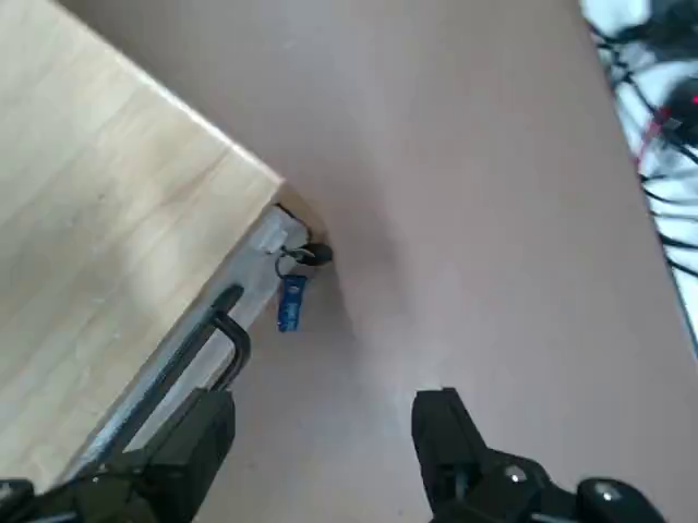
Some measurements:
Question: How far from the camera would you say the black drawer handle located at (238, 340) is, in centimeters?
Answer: 25.7 cm.

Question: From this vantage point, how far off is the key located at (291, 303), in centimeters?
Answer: 33.5 cm.

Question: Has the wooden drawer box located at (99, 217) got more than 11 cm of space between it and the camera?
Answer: Yep.

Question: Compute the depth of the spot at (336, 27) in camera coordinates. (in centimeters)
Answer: 42.9 cm.

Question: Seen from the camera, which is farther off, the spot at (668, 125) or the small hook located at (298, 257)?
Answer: The spot at (668, 125).

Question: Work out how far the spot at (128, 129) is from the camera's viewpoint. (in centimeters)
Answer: 21.6 cm.

